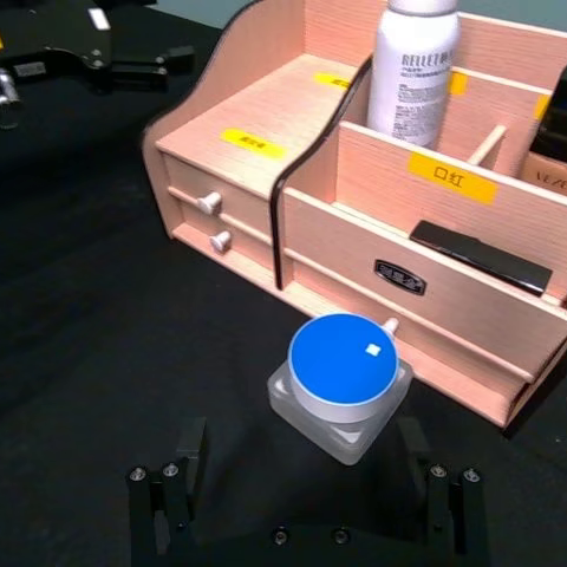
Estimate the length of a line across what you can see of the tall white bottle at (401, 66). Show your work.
Real span ≈ 4.2 cm
Edge pixels: (373, 61), (449, 75)
Span in the image = √((449 - 373)² + (75 - 61)²) = 77 px
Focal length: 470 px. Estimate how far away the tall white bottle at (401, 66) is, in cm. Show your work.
Depth = focal length · real span / span in the image = 470 · 4.2 / 77 = 25.6 cm
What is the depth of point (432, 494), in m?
0.129
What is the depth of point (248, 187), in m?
0.280
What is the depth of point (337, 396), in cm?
21.6
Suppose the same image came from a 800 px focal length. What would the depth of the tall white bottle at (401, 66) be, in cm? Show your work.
Depth = focal length · real span / span in the image = 800 · 4.2 / 77 = 43.6 cm
